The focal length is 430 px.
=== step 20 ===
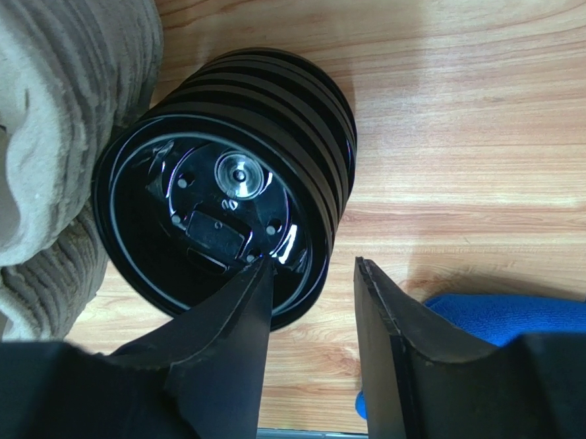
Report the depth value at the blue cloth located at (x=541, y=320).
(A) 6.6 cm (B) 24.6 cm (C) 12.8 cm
(B) 24.6 cm
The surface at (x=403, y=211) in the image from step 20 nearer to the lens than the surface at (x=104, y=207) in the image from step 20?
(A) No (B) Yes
(A) No
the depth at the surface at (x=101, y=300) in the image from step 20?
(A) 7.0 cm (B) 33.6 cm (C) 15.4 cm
(B) 33.6 cm
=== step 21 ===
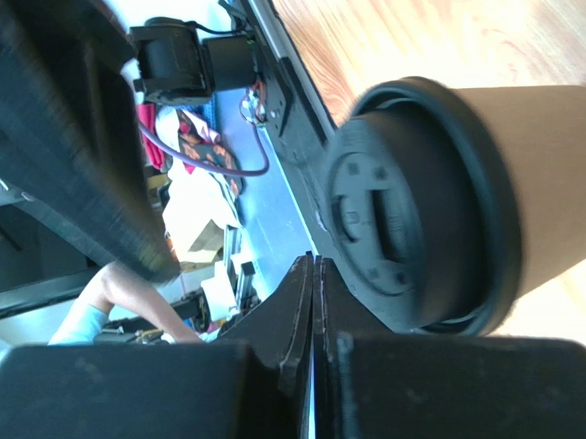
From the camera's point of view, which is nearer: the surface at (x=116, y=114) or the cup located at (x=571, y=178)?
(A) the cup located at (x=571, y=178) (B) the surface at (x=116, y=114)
(A) the cup located at (x=571, y=178)
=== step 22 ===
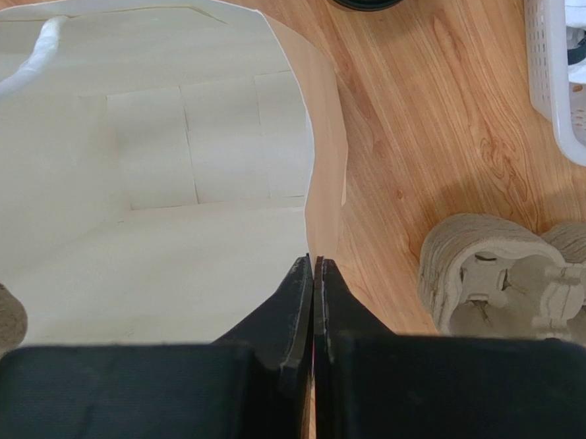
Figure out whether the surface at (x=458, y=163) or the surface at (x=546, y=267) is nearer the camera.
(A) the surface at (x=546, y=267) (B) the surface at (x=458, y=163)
(A) the surface at (x=546, y=267)
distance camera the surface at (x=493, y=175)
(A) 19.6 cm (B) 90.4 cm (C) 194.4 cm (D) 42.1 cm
(D) 42.1 cm
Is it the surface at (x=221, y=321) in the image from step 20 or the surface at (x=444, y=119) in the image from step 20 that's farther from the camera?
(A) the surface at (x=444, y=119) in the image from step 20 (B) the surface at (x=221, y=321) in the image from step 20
(A) the surface at (x=444, y=119) in the image from step 20
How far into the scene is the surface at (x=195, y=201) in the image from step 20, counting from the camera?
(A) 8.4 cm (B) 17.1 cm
(B) 17.1 cm
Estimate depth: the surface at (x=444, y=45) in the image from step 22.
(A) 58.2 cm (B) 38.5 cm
(B) 38.5 cm
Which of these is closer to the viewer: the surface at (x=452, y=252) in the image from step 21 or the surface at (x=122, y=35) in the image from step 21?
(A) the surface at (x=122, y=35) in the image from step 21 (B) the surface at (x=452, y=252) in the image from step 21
(B) the surface at (x=452, y=252) in the image from step 21
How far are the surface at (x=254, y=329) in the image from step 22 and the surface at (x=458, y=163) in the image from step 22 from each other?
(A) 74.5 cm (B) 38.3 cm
(B) 38.3 cm
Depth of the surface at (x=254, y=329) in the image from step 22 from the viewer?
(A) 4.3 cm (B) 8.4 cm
(B) 8.4 cm
